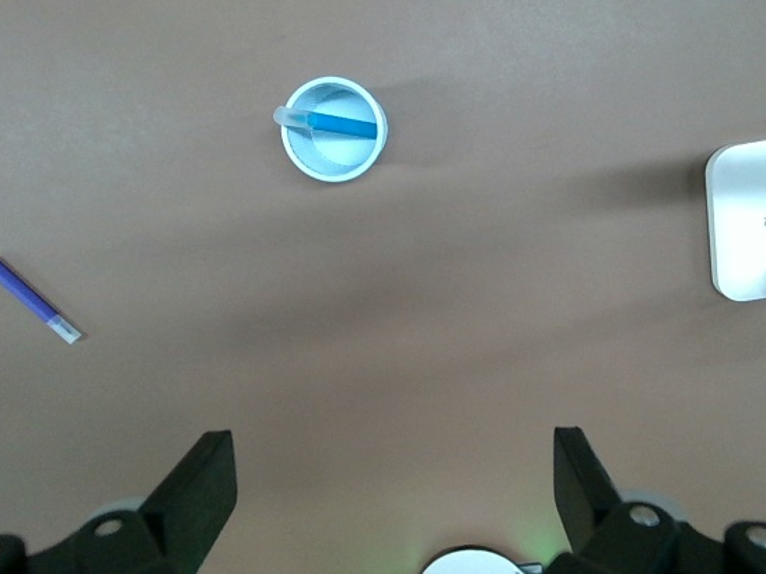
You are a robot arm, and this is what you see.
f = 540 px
With respect to the gripper tips, the lateral displacement of the light blue cup is 8.9 centimetres left.
Judging by the wrist camera, the tool tip reaches alignment with the light blue cup by moving up.
The approach depth from the fingertips to the light blue cup is about 41.2 centimetres.
